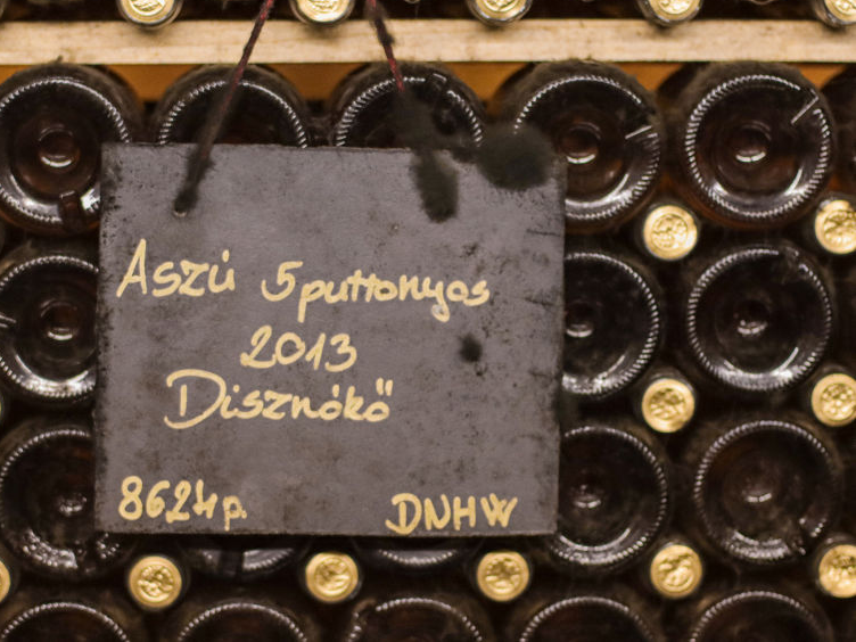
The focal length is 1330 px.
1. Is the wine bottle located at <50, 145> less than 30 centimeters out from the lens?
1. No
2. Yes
1
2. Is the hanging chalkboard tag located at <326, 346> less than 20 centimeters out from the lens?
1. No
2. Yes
1
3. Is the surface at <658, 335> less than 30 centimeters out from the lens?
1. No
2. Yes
1
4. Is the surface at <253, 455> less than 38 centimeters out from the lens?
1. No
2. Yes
1
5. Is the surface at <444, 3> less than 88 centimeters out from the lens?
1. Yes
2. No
1
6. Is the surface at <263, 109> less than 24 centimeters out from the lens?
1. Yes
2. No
2
